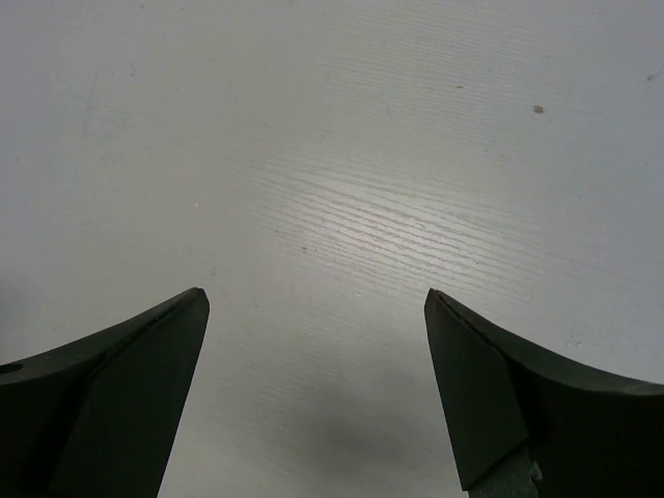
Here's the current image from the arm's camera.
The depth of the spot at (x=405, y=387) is 10.5 inches.
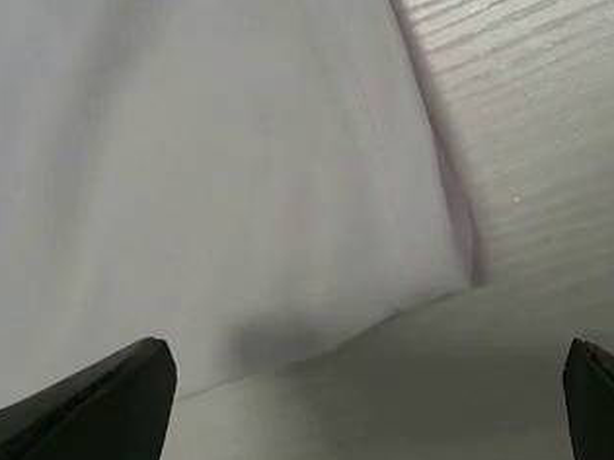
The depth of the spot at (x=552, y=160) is 5.7 inches.
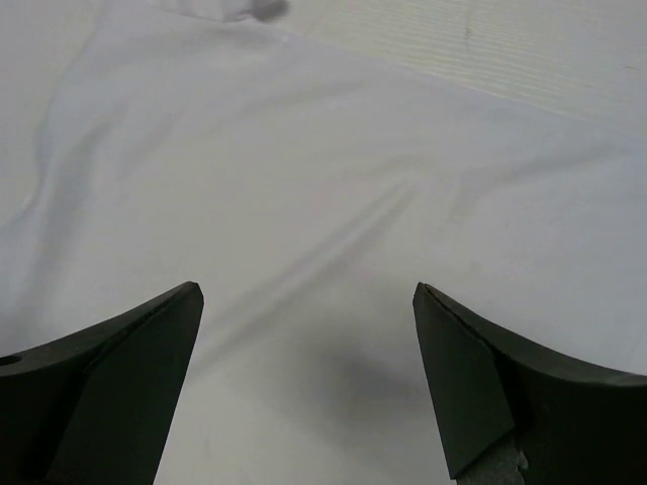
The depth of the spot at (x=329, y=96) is 11.4 inches.
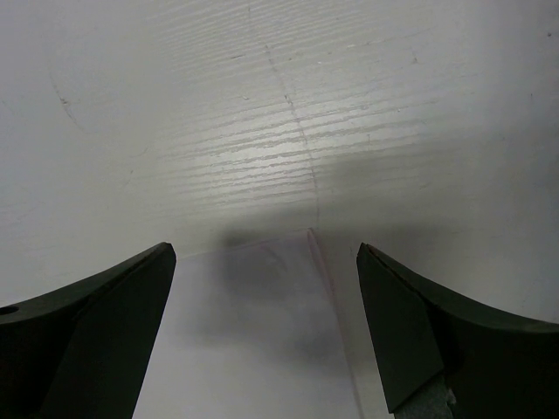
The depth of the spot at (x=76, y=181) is 7.8 inches.
